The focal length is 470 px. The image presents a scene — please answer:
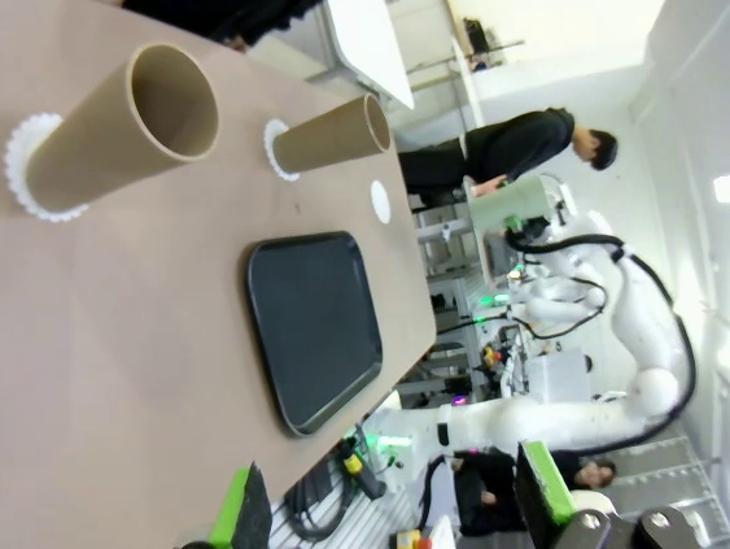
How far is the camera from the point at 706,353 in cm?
338.4

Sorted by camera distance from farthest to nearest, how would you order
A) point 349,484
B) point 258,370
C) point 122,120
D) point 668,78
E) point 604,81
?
point 604,81, point 668,78, point 349,484, point 258,370, point 122,120

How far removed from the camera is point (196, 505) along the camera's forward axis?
40.7 cm

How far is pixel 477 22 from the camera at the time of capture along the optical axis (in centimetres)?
450.3

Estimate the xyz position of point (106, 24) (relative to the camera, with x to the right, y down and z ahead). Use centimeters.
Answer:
(-27.1, -26.6, 39.9)

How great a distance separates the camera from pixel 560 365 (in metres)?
2.526

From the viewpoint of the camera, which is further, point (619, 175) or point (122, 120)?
point (619, 175)

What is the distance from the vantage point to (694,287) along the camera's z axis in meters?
3.538

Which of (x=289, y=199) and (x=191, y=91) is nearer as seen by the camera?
(x=191, y=91)

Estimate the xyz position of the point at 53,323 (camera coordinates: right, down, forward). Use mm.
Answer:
(-245, 37, 316)

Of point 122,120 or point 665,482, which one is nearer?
point 122,120

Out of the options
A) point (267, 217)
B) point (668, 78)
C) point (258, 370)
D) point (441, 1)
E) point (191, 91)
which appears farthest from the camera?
point (441, 1)

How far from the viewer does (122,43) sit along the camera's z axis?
418 millimetres

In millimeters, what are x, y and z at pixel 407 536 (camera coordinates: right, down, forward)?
(111, 674, 1091)

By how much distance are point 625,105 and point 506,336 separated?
3038 mm

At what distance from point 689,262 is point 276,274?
4285 millimetres

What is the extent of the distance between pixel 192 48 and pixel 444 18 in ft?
14.022

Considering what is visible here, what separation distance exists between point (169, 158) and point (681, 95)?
4.174 meters

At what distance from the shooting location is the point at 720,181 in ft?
9.132

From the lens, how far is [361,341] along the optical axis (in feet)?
2.681

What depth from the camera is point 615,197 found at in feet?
14.325

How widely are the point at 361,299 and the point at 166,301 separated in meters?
0.455

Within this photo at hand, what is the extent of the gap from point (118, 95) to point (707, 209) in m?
4.077
